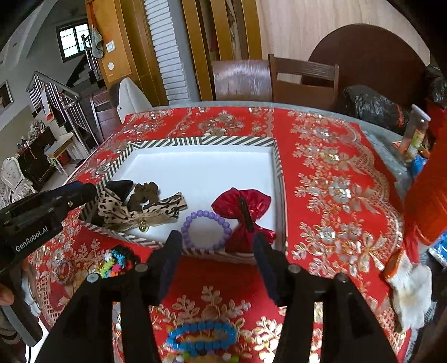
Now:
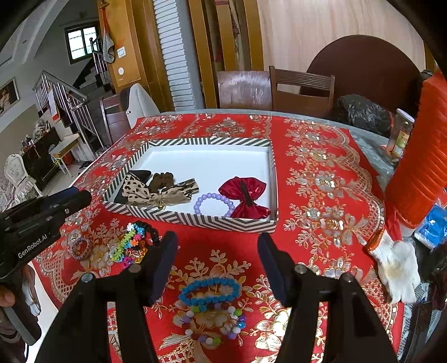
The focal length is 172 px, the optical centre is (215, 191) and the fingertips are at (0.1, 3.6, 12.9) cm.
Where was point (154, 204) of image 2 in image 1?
[135, 225]
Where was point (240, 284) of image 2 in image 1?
[237, 328]
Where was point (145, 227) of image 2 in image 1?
[126, 254]
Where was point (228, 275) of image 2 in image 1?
[223, 317]
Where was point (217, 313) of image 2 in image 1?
[210, 359]
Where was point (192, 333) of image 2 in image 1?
out of view
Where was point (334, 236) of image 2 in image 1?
[350, 262]
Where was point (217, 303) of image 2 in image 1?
[211, 350]
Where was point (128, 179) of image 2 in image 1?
[103, 197]
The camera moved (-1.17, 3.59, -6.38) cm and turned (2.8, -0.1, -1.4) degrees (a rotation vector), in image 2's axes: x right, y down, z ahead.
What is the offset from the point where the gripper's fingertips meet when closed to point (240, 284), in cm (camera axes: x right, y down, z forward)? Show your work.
Match in image 1: (237, 328)
Lens distortion: too large to triangulate
Depth ≈ 19.8 cm
Right of the camera ≈ 3.1 cm
Down from the camera ≈ 12.2 cm
From the fingertips = (right, down, depth) − fingertips = (3.1, 12.2, 19.8) − (0.1, 3.6, 12.9) = (3.0, 8.6, 6.9) cm
Would closing now pinch that exact spot? no
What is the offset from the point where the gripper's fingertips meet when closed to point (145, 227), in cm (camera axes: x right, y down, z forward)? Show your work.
Match in image 1: (126, 254)
Lens distortion: too large to triangulate
Depth ≈ 26.8 cm
Right of the camera ≈ -11.9 cm
Down from the camera ≈ 6.1 cm
From the fingertips = (right, down, depth) − fingertips = (-11.9, 6.1, 26.8) − (0.1, 3.6, 12.9) = (-12.0, 2.5, 13.9) cm
Would closing now pinch that exact spot? no
